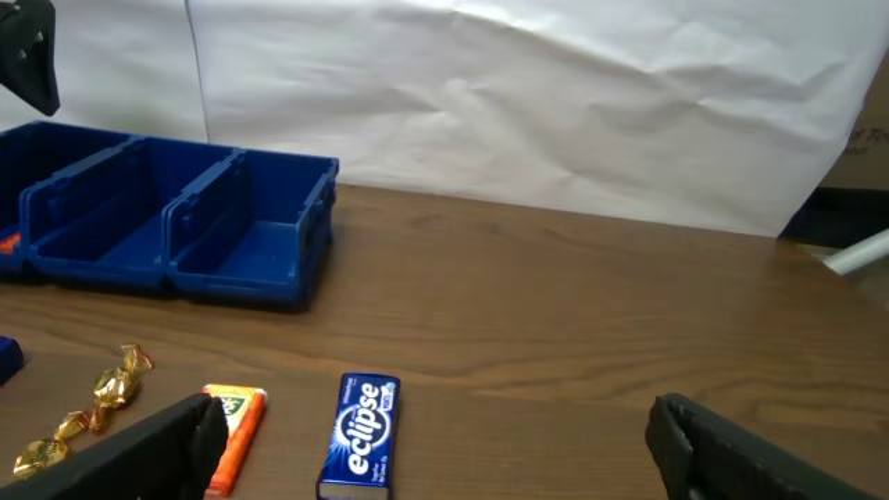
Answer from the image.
If an object at the centre and the blue tray at x=199, y=215 were listed from right to left, would the blue tray at x=199, y=215 be listed before or after the centre object?
After
Seen through the back of a slide of this image, which side holds the blue tray at x=199, y=215, left or right?
Right
